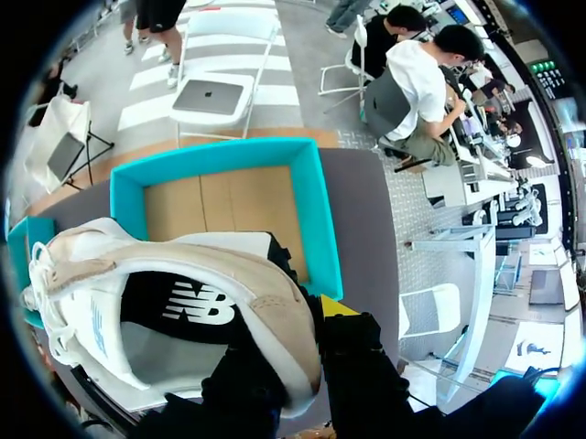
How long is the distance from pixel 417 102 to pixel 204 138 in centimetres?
123.0

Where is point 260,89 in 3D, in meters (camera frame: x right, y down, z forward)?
(-0.359, -1.066, 1.208)

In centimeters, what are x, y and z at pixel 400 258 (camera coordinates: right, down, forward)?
(89.0, 31.6, 165.0)

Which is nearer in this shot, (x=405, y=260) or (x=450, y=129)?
(x=450, y=129)

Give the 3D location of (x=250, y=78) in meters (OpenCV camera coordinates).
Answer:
(-0.287, -0.755, 0.748)

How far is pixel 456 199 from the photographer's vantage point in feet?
5.021

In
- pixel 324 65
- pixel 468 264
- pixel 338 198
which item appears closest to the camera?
pixel 338 198

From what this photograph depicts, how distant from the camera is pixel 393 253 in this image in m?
0.573

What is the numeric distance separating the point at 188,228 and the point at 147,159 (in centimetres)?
17.8

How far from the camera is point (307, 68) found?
1.388 meters

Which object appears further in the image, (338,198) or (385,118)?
(385,118)

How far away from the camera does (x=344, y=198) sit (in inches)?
20.15

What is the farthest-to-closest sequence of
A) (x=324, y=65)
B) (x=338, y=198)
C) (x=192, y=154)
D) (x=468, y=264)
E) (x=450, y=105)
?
(x=468, y=264) > (x=324, y=65) > (x=450, y=105) > (x=338, y=198) > (x=192, y=154)

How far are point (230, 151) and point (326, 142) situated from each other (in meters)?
1.261

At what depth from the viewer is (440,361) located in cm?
128.1

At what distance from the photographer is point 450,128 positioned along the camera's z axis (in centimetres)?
95.6

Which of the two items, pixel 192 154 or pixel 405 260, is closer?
pixel 192 154

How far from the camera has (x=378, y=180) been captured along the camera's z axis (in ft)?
1.847

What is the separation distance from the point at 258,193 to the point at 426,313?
93.62 inches

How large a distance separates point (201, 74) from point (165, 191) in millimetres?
806

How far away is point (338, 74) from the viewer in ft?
4.989

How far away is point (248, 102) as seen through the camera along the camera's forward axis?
0.778 metres

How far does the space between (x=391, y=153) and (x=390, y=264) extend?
144.7 cm
